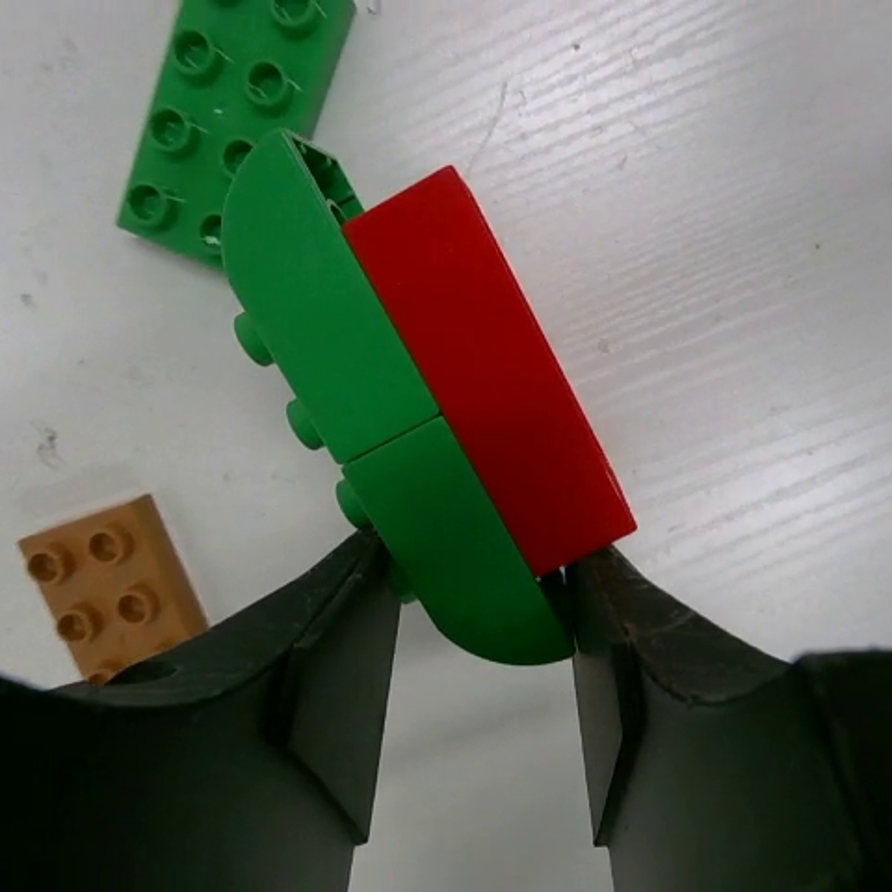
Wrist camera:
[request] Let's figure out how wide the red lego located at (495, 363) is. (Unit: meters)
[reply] The red lego located at (495, 363) is roughly 0.019 m across.
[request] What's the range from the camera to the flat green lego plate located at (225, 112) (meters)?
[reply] The distance between the lens and the flat green lego plate located at (225, 112) is 0.151 m.
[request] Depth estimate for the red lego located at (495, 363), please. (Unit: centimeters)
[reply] The distance between the lens and the red lego located at (495, 363) is 10.8 cm.
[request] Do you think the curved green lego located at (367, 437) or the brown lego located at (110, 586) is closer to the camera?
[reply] Of the curved green lego located at (367, 437) and the brown lego located at (110, 586), the one in front from the camera's view is the curved green lego.
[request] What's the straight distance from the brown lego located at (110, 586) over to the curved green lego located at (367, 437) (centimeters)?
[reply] The brown lego located at (110, 586) and the curved green lego located at (367, 437) are 10.3 cm apart.
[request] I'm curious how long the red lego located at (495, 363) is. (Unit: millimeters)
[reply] Physically, the red lego located at (495, 363) is about 61 mm in length.
